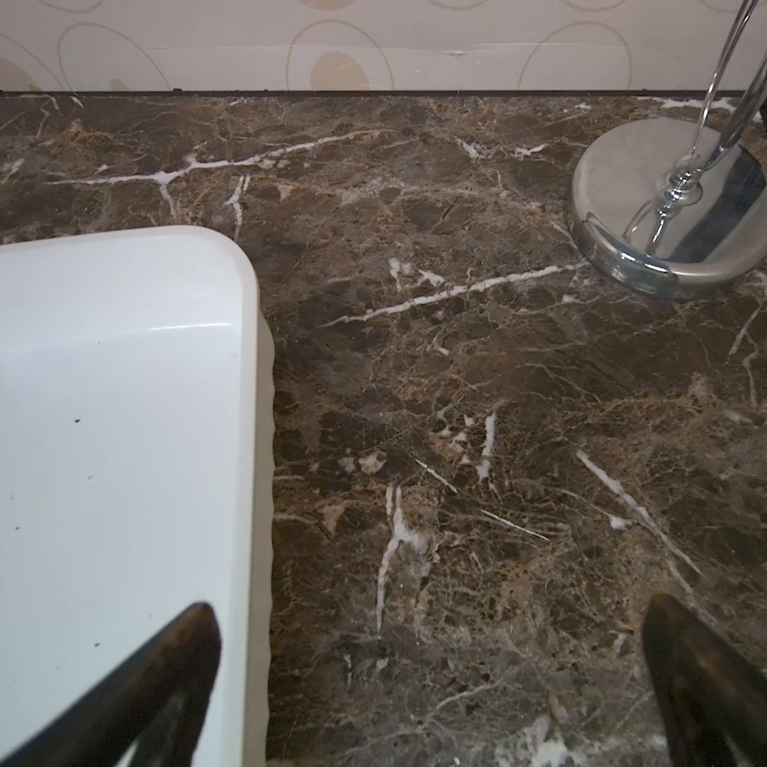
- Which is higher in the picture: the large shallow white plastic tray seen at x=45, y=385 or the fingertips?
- the large shallow white plastic tray seen at x=45, y=385
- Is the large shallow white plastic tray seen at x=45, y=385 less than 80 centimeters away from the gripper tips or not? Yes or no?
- yes
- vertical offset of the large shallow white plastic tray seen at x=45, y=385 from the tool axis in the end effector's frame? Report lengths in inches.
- 1.6 inches down
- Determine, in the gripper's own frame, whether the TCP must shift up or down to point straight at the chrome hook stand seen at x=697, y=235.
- up
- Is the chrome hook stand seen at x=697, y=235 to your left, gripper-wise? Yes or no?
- no
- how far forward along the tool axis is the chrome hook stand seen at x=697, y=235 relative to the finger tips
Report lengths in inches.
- 9.4 inches
